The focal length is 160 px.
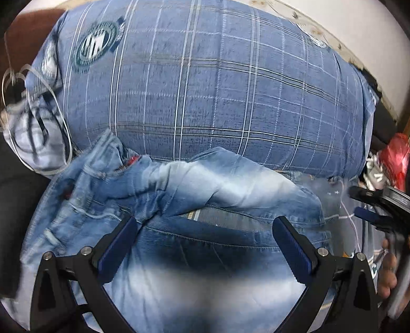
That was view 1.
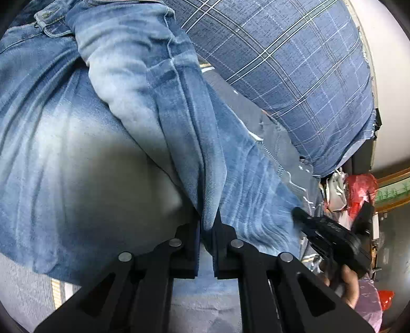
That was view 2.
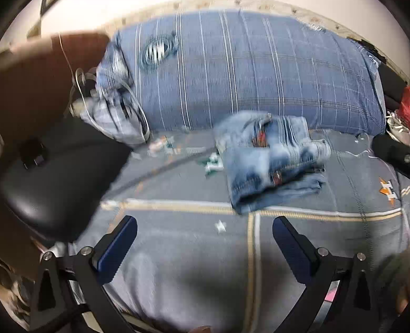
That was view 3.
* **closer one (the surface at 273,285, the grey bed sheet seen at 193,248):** The surface at 273,285
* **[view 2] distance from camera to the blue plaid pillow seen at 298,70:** 28 centimeters
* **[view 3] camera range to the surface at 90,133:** 34 centimeters
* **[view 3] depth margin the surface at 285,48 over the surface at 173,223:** 15 centimeters
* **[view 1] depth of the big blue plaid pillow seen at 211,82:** 31 centimeters
